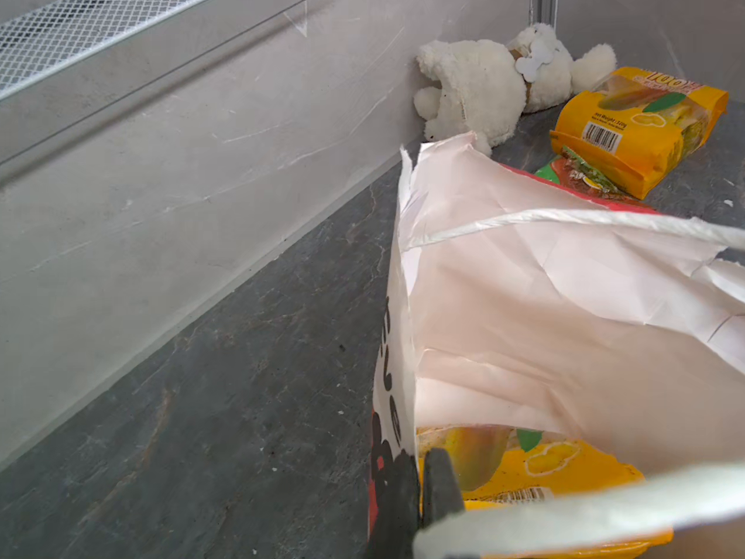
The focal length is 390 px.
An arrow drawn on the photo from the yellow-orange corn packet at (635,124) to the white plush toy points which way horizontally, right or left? left
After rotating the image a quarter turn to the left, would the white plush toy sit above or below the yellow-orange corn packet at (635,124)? below
